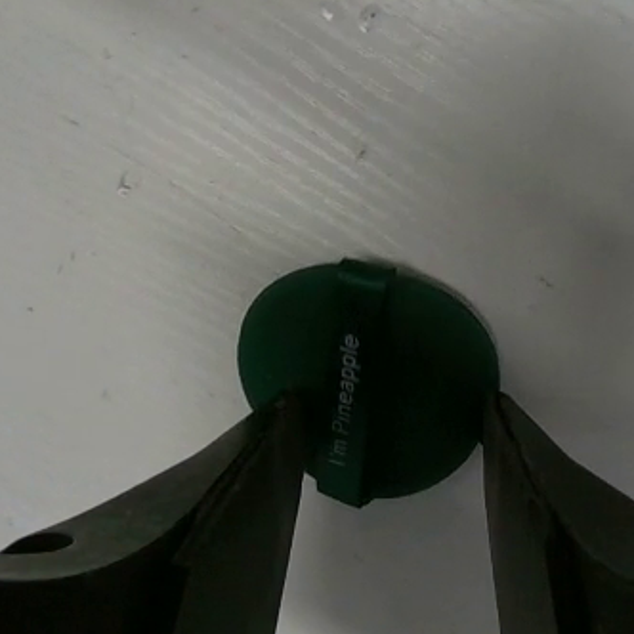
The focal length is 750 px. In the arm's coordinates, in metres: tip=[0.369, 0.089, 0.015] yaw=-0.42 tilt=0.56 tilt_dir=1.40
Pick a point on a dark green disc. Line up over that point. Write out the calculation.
Dark green disc: at (388, 354)
Where the gripper would land: (392, 409)
Offset right in the picture ≈ -0.001 m
Offset up in the picture ≈ 0.014 m
Picture right, in the arm's axes = (cos(yaw), sin(yaw)) = (cos(-0.42), sin(-0.42)) = (0.913, -0.408)
Picture up, in the arm's axes = (-sin(yaw), cos(yaw)) = (0.408, 0.913)
Move = offset right × picture right + offset up × picture up = -0.001 × (0.913, -0.408) + 0.014 × (0.408, 0.913) = (0.005, 0.013) m
Target = tip + move = (0.369, 0.089) + (0.005, 0.013) = (0.374, 0.102) m
Distance to move = √(0.005² + 0.013²) = 0.014 m
Lined up to begin with (within 0.02 m)? 0.014 < 0.02, so yes
